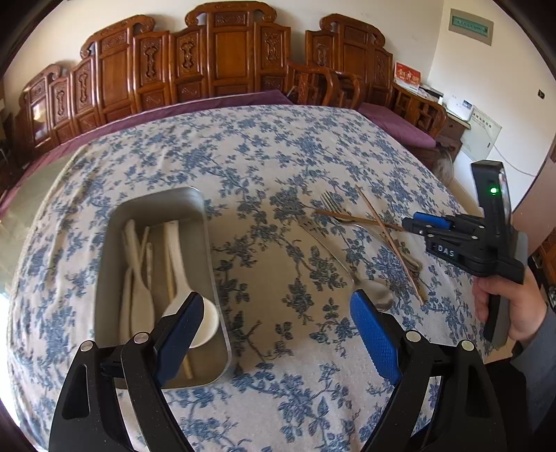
pixel (387, 386) camera distance:
15.6 cm
pixel (229, 306) observed depth:
20.4 cm
pixel (127, 243) camera range:
22.0 cm
